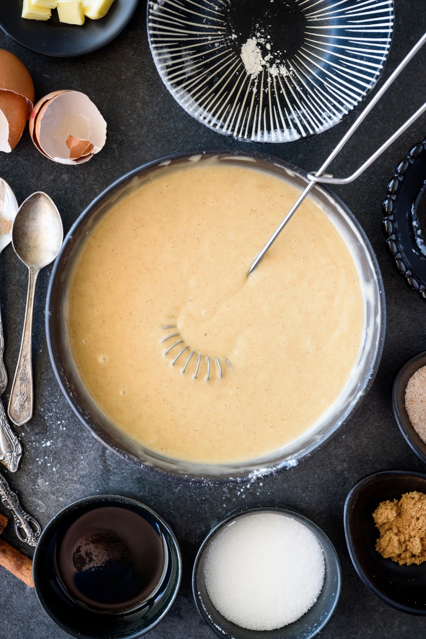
What's the minimum gripper opening that fits around the dark glossy bowl located at <199, 469>? Use a full sentence.
The span of the dark glossy bowl located at <199, 469> from edge to edge is 200 millimeters.
Does the cracked brown eggshell located at <67, 127> fit in 30 millimeters of space side to side? Return a boolean.
false
Can you measure the dark glossy bowl located at <199, 469> to the cracked brown eggshell located at <67, 127>? Use a full sentence.
The estimated distance from the cracked brown eggshell located at <67, 127> to the dark glossy bowl located at <199, 469> is 225 millimeters.
